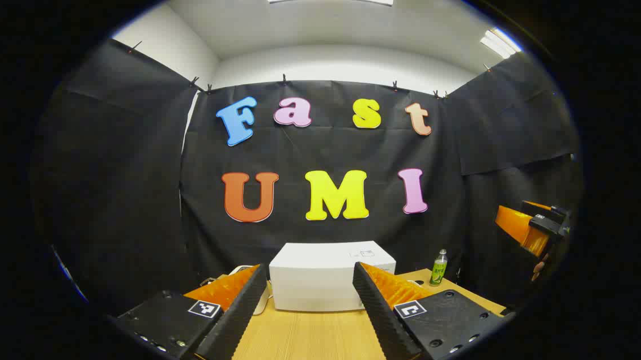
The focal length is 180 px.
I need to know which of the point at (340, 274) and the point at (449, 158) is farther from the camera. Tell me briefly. The point at (449, 158) is further away.
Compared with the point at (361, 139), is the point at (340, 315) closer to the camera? yes
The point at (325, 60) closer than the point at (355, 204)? no
